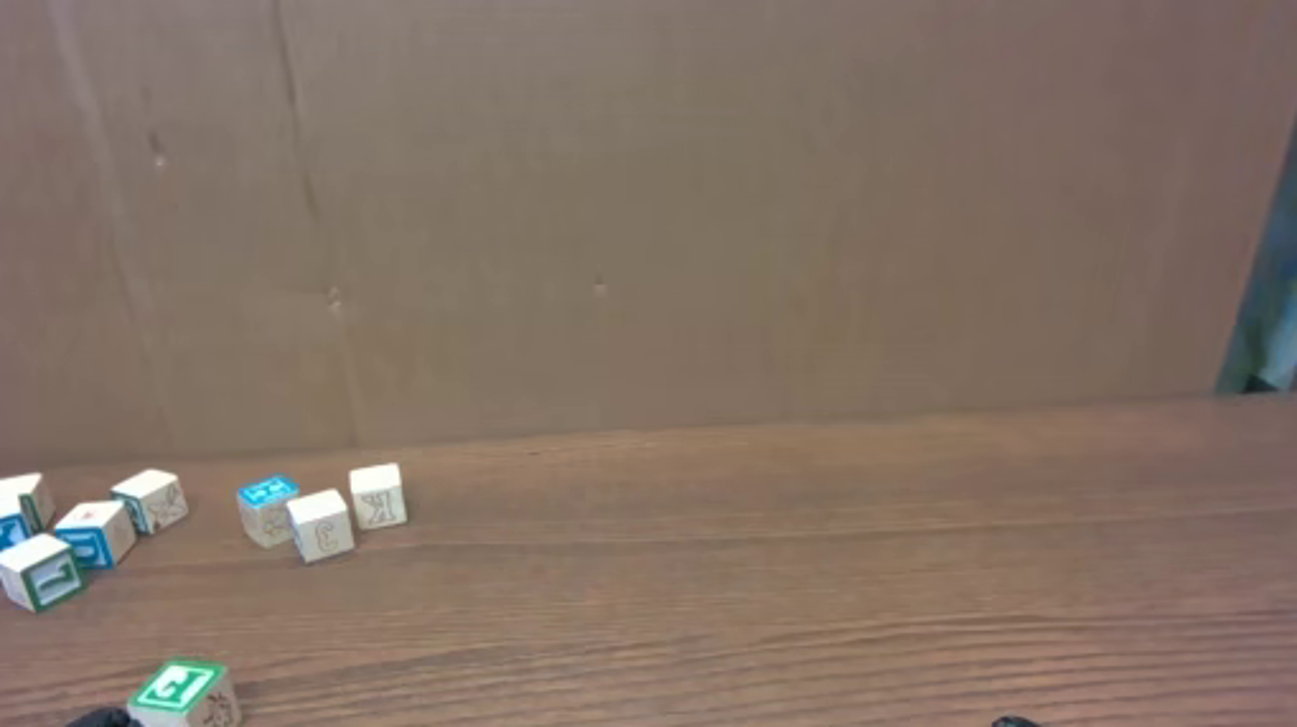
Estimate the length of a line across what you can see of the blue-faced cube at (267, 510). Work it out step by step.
Physical size ≈ 4.1 cm
Endpoints: (267, 479), (267, 545)
Size in pixels = 545 − 479 = 66 px
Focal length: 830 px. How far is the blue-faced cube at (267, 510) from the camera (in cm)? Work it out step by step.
Distance from the camera = focal length × physical size / size in pixels = 830 × 4.1 / 66 = 51.6 cm
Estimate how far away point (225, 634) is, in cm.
43.1
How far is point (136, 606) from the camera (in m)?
0.461
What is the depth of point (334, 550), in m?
0.491
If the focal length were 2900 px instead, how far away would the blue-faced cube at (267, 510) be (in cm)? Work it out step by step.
Distance from the camera = focal length × physical size / size in pixels = 2900 × 4.1 / 66 = 180.2 cm
